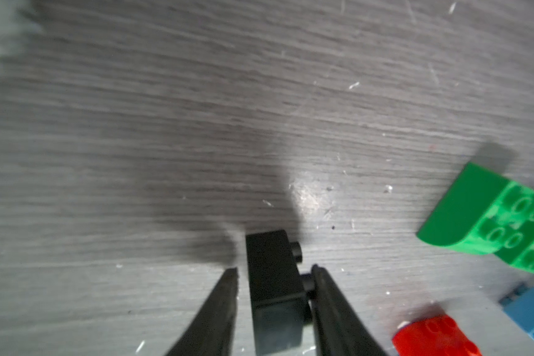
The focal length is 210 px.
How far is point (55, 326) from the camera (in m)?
0.10
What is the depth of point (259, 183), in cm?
8.7
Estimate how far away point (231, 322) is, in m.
0.09
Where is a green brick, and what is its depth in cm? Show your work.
Pixel: (475, 220)
Opposite edges: (461, 251), (511, 180)
Span in the image = sqrt((511 - 461)**2 + (251 - 180)**2) = 87 px
Physical span ~ 4.0 cm
Depth = focal length * physical span / span in the image = 210 * 4.0 / 87 = 9.7 cm
